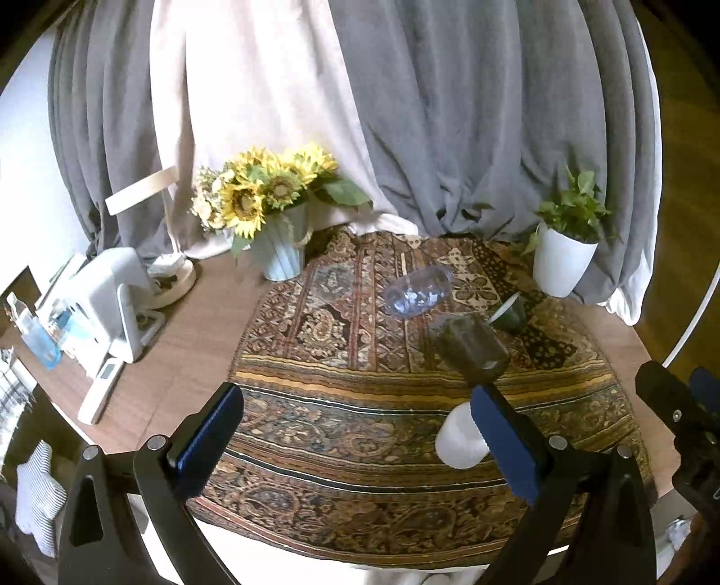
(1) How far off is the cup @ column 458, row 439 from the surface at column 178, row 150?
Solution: Around 80.7 cm, point to point.
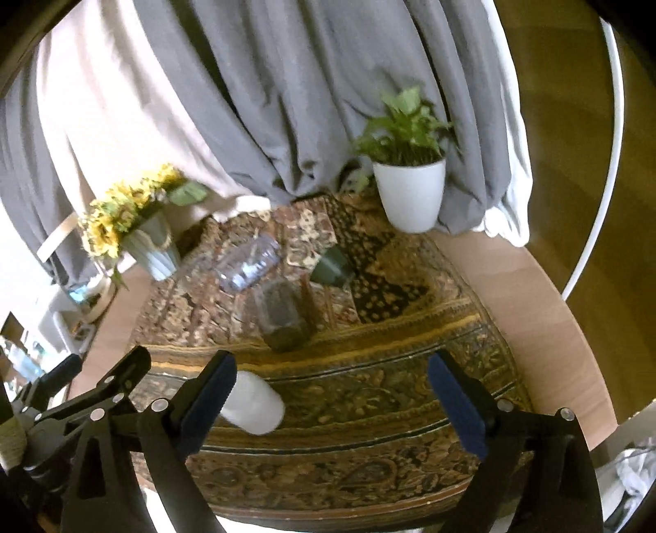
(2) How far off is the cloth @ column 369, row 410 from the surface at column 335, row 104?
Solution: Around 57.0 cm, point to point.
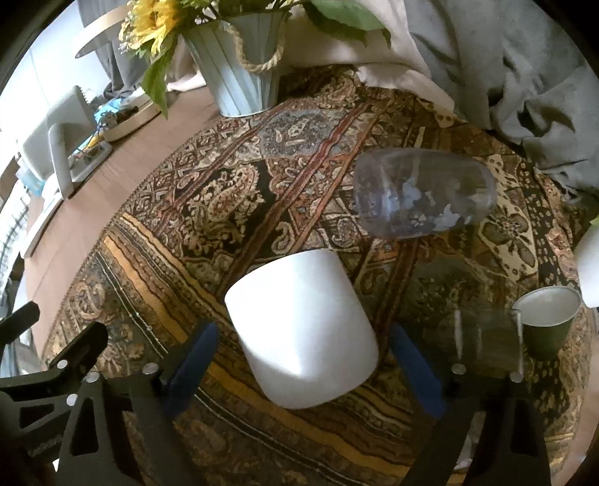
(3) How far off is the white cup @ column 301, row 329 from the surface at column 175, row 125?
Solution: Around 40.5 cm, point to point.
